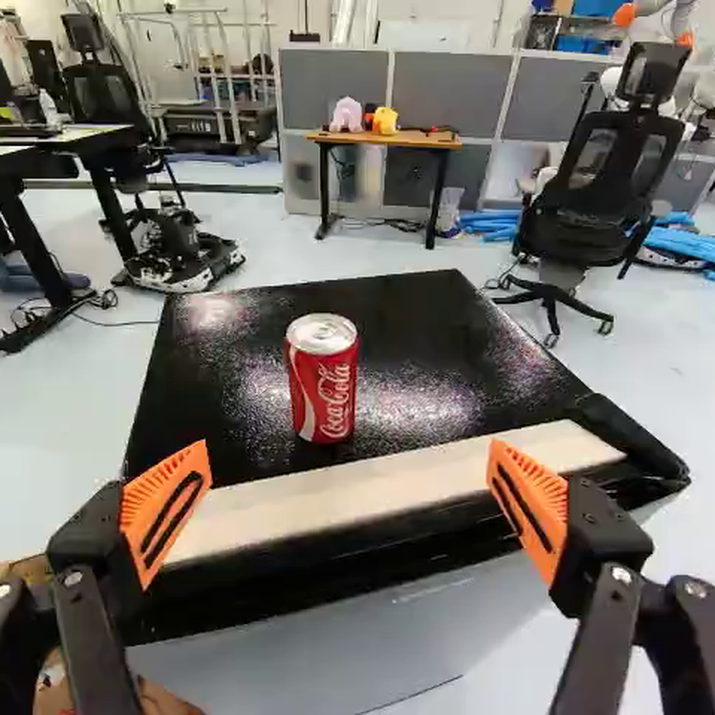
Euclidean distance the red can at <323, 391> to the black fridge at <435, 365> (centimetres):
18
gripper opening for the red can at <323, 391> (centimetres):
5
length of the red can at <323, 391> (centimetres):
11
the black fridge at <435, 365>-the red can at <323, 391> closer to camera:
red can
